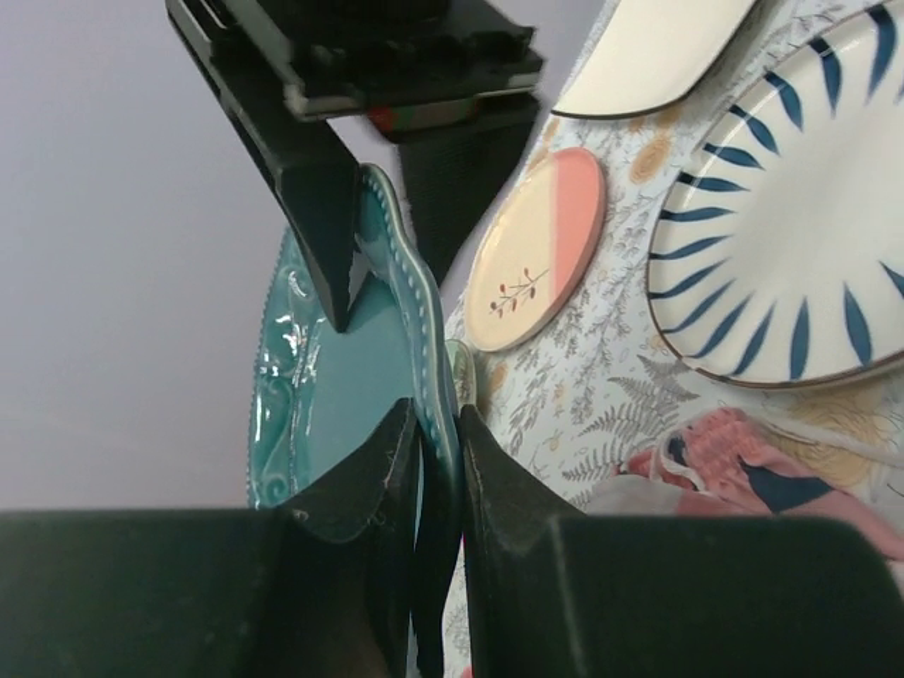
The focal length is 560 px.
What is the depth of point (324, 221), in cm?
16.0
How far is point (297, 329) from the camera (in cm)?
22.5
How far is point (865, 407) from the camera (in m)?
0.226
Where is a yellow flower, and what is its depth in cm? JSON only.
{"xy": [647, 163], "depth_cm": 42.6}
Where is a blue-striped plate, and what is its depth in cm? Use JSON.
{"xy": [777, 264], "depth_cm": 28.1}
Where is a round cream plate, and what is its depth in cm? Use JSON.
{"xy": [534, 253], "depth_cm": 52.0}
